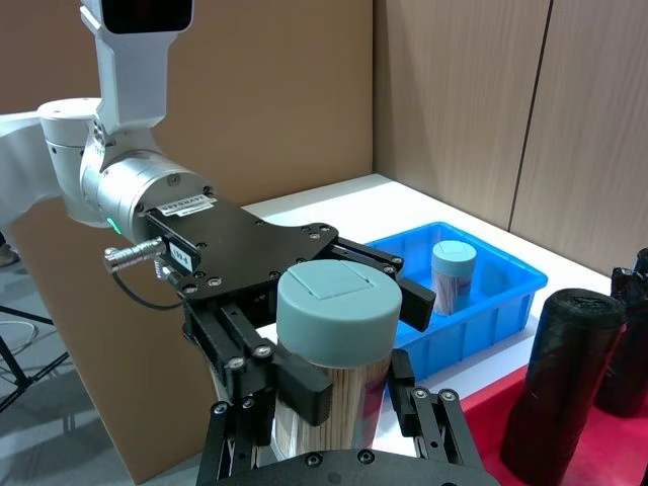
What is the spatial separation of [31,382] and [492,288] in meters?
1.41

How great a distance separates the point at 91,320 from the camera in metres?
0.73

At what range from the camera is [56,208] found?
24.67 inches

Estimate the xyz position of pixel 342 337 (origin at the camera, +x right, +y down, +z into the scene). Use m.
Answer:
(0.007, 0.031, 0.132)

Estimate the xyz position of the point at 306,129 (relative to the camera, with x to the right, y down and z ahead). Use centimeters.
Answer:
(-3.3, -24.0, 83.5)

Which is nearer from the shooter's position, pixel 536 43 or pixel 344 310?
pixel 344 310

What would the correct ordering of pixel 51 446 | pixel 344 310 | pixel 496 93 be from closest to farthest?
pixel 344 310 < pixel 496 93 < pixel 51 446

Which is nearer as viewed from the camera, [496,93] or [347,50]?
[496,93]

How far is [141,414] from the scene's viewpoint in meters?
0.88

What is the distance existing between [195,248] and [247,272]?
30 mm

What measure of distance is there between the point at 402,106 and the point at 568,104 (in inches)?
13.60

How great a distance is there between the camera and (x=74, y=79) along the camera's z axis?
0.58m

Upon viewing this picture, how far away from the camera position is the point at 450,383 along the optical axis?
40.7 cm

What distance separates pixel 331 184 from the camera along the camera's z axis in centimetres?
92.6

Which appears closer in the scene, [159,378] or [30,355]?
[159,378]

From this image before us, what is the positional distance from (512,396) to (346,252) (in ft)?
0.71

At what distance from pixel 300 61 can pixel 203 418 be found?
853 mm

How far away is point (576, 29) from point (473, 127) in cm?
20.6

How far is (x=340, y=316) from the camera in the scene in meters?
0.13

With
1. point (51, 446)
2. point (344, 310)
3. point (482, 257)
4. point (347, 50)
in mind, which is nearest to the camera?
point (344, 310)

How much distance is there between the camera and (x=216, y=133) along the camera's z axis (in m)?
0.74

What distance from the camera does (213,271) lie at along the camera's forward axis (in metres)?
0.17

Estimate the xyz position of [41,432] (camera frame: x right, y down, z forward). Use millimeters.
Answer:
(-814, 548, 1144)
